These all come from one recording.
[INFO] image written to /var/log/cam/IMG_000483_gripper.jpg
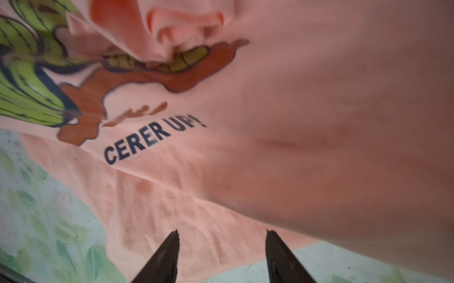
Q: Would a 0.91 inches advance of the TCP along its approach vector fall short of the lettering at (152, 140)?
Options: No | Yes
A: Yes
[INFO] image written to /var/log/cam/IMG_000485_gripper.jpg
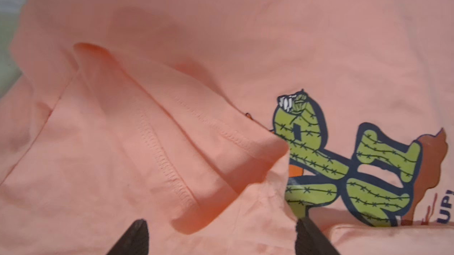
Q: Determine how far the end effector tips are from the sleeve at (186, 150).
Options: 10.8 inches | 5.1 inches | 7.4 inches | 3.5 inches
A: 3.5 inches
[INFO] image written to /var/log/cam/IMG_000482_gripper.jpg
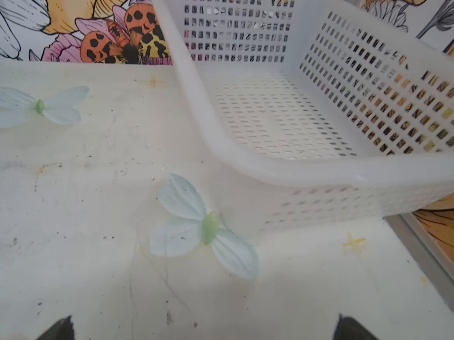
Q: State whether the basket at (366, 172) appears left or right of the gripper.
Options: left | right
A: right
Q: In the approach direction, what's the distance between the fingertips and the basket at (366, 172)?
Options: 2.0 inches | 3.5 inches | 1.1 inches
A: 2.0 inches
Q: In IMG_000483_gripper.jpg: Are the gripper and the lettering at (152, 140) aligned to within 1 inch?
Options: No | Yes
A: No
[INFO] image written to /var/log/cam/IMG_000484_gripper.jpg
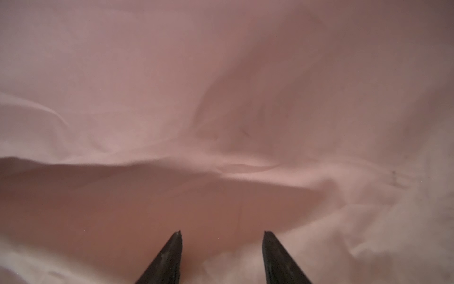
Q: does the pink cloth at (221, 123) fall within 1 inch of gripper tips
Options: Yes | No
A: No
